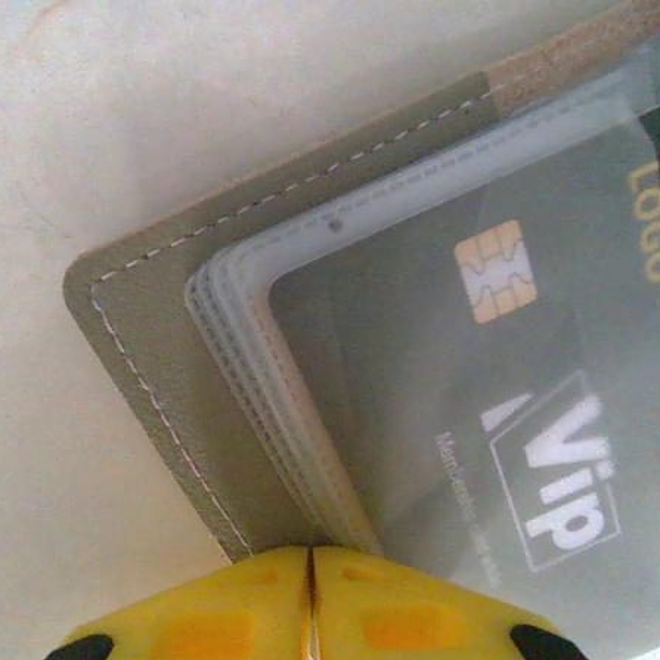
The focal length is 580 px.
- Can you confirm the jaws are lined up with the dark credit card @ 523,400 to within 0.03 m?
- nope
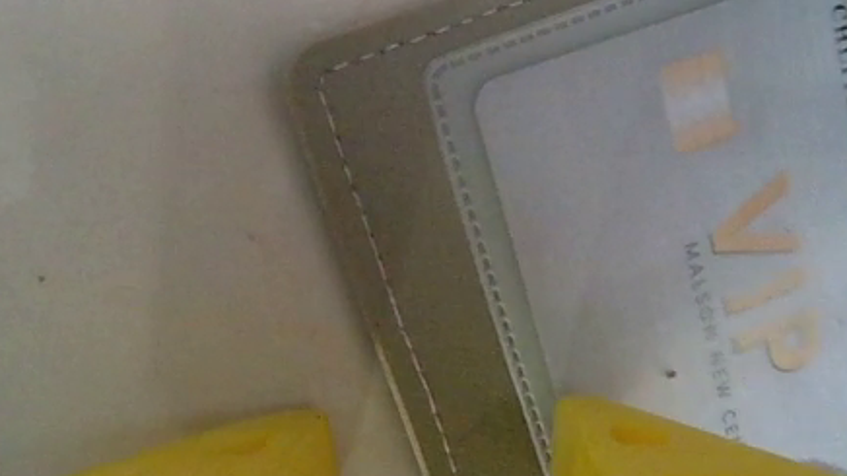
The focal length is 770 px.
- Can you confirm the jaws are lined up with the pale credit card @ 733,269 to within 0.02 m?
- nope
